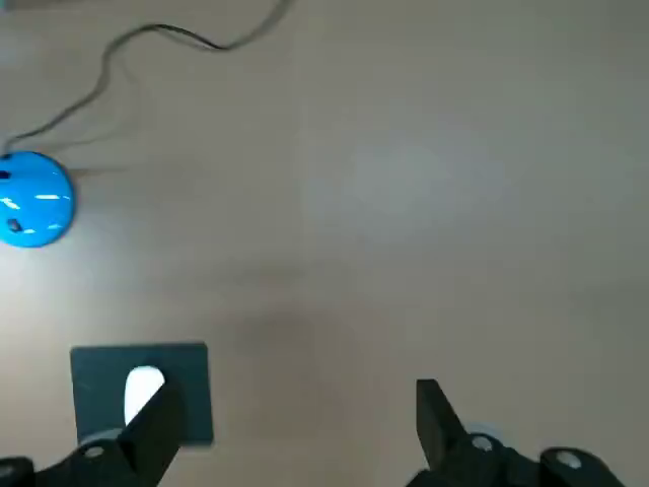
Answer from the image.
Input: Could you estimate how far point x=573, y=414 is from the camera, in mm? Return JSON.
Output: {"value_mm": 594}
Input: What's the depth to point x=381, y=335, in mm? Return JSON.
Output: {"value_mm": 590}
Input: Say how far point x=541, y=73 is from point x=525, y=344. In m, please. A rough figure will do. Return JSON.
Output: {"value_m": 0.40}
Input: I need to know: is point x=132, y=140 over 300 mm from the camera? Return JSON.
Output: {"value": true}
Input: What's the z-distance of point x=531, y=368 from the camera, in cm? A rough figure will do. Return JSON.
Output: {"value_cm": 59}
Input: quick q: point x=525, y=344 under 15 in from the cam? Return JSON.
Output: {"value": false}
